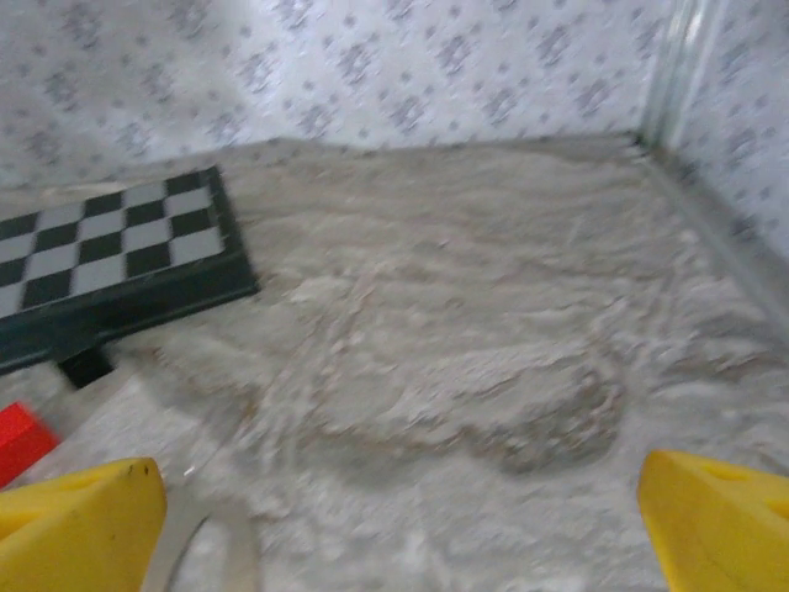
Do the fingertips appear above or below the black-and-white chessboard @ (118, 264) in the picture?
below
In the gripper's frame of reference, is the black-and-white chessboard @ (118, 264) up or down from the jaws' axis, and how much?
3.0 inches down
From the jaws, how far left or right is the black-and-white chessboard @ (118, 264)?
9.2 inches to the left
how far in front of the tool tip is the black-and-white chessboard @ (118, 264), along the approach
12.1 inches
